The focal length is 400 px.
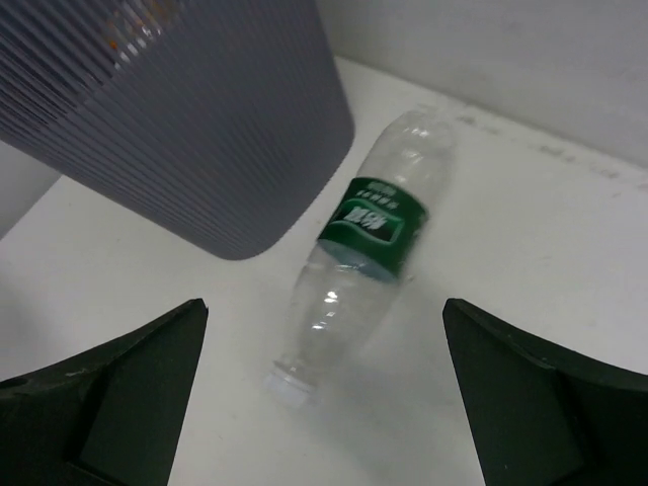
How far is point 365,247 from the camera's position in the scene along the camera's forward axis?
263 mm

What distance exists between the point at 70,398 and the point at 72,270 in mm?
432

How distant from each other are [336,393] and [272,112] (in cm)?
20.3

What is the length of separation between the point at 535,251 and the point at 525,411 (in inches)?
8.66

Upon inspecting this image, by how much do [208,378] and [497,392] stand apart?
27.2 centimetres

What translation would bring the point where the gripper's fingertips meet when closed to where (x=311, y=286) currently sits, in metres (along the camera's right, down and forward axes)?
(-0.012, 0.009, 0.174)

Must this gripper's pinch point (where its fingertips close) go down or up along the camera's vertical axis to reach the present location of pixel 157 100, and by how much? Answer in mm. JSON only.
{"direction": "up", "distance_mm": 99}

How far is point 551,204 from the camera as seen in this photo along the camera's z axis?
29.1 centimetres

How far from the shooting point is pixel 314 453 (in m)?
0.27

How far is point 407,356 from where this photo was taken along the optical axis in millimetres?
280

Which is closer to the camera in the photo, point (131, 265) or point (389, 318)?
point (389, 318)

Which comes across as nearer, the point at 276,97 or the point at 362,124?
the point at 276,97

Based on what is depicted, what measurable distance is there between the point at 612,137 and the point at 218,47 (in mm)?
270

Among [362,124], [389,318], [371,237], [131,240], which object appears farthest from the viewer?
[131,240]

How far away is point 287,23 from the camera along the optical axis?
0.801 feet

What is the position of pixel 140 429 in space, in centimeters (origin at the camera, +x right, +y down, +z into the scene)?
(-4.7, 4.5, 9.7)

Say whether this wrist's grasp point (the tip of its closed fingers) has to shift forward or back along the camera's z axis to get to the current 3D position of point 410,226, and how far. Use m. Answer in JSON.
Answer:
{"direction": "forward", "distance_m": 0.126}

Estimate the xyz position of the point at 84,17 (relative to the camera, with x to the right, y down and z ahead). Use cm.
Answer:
(-10.2, -9.5, 16.4)

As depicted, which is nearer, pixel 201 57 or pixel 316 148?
pixel 201 57

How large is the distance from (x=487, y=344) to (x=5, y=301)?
0.54 m

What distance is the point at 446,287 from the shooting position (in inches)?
11.48

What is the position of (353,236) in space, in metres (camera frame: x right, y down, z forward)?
(0.017, -0.006, 0.266)

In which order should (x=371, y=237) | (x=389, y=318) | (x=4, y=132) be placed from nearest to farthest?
(x=4, y=132), (x=371, y=237), (x=389, y=318)

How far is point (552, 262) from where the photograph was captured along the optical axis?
274mm

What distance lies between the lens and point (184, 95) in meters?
0.21

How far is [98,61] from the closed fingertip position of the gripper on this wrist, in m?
0.15

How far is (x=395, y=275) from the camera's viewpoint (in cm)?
27.6
